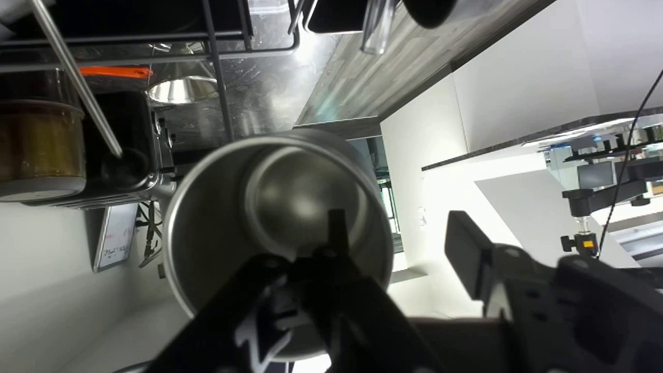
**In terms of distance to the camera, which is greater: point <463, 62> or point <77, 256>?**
Point <463, 62>

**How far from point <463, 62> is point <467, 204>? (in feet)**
4.8 feet

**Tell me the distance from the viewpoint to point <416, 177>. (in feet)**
16.5 feet

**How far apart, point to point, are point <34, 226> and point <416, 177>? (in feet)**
15.1 feet

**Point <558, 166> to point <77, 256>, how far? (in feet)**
14.8 feet

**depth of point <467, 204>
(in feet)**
13.0 feet

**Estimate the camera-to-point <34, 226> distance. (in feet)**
2.5 feet

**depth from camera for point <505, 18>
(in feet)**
10.3 feet

